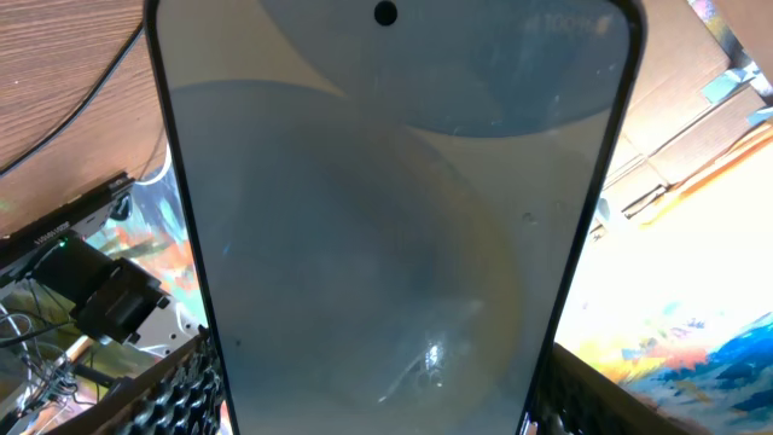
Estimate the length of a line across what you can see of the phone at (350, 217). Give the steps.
Physical size ≈ 7.5 cm
Endpoints: (185, 217), (591, 217)
Size in pixels = 591 − 185 = 406 px
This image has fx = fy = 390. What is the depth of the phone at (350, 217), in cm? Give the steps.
Distance = focal length × physical size / size in pixels = 390 × 7.5 / 406 = 7.2 cm
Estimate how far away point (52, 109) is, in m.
0.34
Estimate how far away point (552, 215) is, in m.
0.07
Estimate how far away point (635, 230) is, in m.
0.95
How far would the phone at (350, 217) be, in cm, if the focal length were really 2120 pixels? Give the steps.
Distance = focal length × physical size / size in pixels = 2120 × 7.5 / 406 = 39.2 cm
